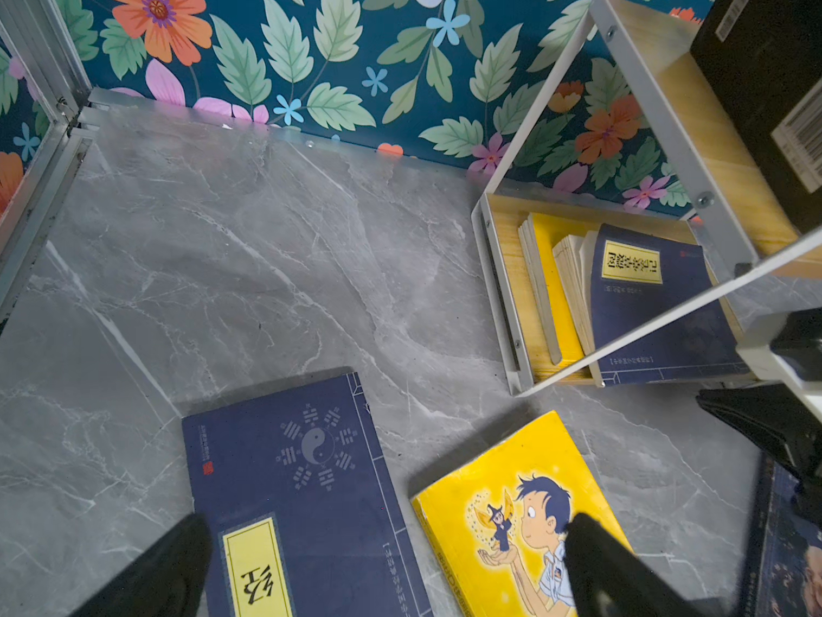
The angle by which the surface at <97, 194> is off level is 0 degrees.
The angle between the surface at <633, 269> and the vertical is 79 degrees.
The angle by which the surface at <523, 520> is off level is 4 degrees.
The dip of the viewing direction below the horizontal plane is 56 degrees.
